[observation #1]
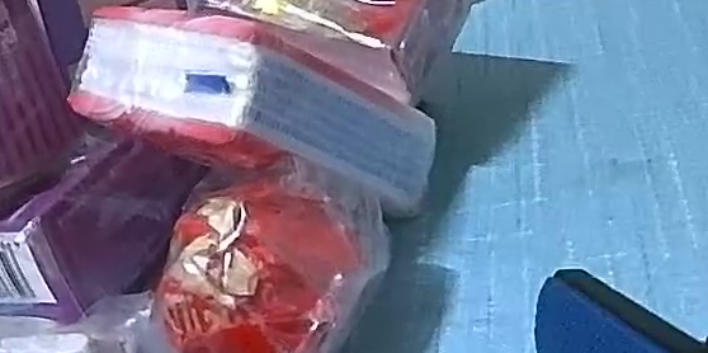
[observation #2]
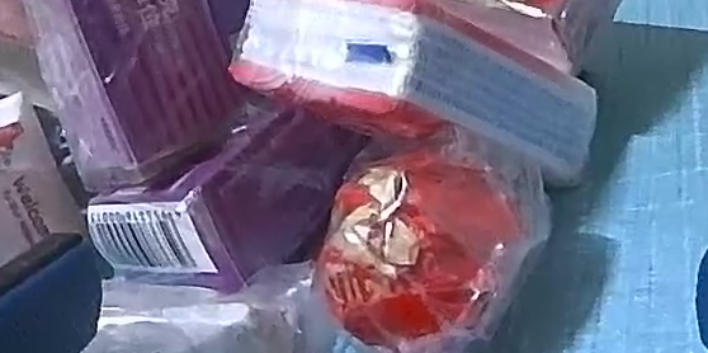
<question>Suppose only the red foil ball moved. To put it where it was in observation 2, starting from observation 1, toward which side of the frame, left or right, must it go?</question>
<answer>Right</answer>
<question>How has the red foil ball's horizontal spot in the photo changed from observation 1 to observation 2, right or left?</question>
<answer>Right</answer>
